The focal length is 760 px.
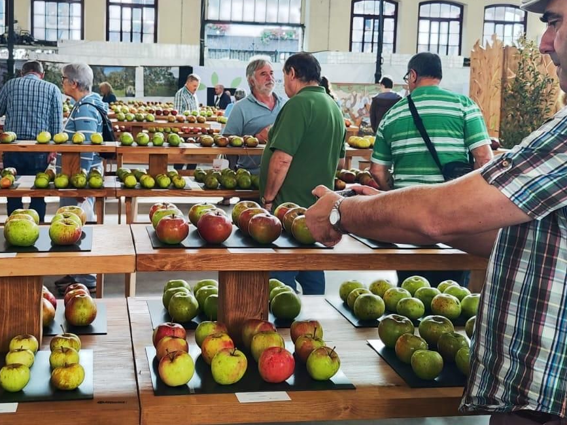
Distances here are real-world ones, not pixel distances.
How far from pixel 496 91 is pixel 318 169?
8523 millimetres

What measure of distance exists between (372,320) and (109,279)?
3.85 m

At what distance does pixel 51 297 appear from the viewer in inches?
110

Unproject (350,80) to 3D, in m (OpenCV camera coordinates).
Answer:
(1.50, -2.95, 16.88)

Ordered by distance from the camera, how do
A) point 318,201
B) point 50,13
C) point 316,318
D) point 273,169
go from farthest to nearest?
point 50,13
point 273,169
point 316,318
point 318,201

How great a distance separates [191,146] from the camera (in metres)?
6.99

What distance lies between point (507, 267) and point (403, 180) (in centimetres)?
257

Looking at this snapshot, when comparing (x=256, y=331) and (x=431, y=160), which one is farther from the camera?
(x=431, y=160)

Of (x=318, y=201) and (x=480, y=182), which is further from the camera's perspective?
(x=318, y=201)

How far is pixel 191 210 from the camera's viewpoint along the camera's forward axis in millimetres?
2715

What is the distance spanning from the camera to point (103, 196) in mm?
5883

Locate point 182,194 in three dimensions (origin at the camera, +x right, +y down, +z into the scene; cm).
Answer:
(-83, -15, 622)

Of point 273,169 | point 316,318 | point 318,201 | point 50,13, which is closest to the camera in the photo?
point 318,201

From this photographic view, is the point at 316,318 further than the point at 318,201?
Yes

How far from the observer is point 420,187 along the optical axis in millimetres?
1599

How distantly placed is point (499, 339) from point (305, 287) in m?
2.97

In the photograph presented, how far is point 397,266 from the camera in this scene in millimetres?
2342

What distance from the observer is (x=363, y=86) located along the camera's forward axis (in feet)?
47.5

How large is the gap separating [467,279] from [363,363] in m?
2.01

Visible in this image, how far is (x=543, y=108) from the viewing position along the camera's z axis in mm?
11628

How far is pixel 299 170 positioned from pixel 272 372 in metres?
2.12

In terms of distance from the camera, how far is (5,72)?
18509mm

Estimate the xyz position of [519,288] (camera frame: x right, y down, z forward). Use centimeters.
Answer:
(48, 15, 157)
